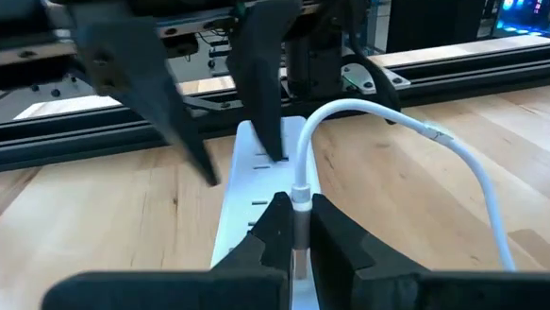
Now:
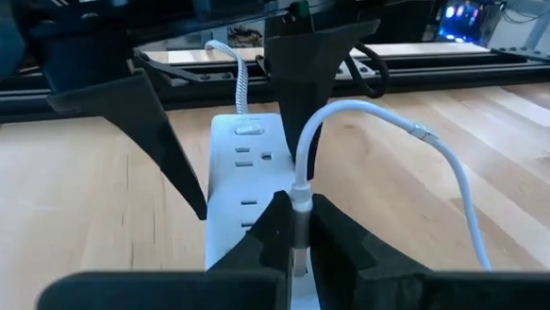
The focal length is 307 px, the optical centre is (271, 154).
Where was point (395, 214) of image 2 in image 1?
[435, 252]
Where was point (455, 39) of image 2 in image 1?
[517, 31]
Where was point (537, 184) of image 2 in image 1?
out of view
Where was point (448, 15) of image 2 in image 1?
[507, 6]
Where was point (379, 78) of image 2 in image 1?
[416, 88]
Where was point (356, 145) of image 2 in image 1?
[389, 167]
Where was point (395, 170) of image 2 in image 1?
[436, 196]
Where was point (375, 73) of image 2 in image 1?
[411, 82]
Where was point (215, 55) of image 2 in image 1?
hidden
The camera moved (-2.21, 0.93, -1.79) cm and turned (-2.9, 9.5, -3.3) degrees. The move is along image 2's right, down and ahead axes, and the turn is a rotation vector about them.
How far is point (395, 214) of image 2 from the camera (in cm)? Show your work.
Same point in image 1: (435, 252)
Lens distortion: small
Without the rotation = (435, 252) rotated by (2.9, -9.5, 3.3) degrees = (368, 236)
Disparity in x = 368 − 395 = -27 px
Pixels from centre = 368 − 271 = 97 px
Depth = (focal length × move right − pixels from centre × move ahead) ÷ disparity = (307 × (-2.21) − 97 × (-1.79)) ÷ (-27) = (-678.47 − (-173.63)) ÷ (-27) = -504.84 ÷ (-27) = 18.7 cm
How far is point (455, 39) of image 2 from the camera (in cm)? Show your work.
Same point in image 1: (517, 31)
Lens distortion: small
Without the rotation = (517, 31) rotated by (2.9, -9.5, 3.3) degrees = (452, 39)
Disparity in x = 452 − 455 = -3 px, too small to triangulate
Depth by eye ≈ 300.3 cm
